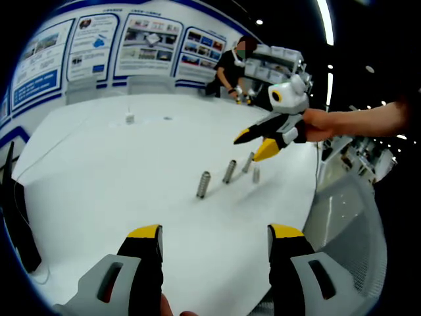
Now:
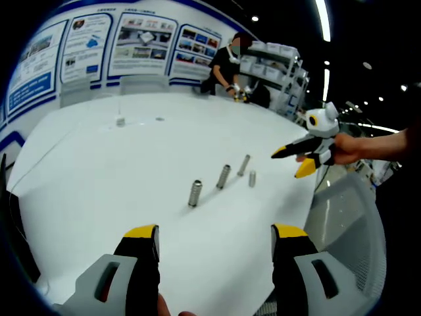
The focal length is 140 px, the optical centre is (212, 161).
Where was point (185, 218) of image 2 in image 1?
[193, 210]
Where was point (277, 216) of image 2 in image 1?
[280, 213]
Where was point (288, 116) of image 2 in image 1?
hidden
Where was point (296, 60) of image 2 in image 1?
[300, 64]
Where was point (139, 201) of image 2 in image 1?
[148, 192]
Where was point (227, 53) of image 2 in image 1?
[233, 56]
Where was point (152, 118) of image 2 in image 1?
[160, 117]
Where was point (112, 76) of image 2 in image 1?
[119, 76]
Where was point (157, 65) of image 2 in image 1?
[163, 66]
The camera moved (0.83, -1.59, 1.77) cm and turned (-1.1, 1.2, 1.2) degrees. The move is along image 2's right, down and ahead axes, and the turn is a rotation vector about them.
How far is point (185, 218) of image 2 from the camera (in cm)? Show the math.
Same point in image 1: (193, 210)
Lens distortion: too large to triangulate
Estimated depth ≈ 21.5 cm
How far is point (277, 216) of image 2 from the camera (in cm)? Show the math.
Same point in image 1: (280, 213)
Lens distortion: too large to triangulate
Estimated depth ≈ 25.9 cm
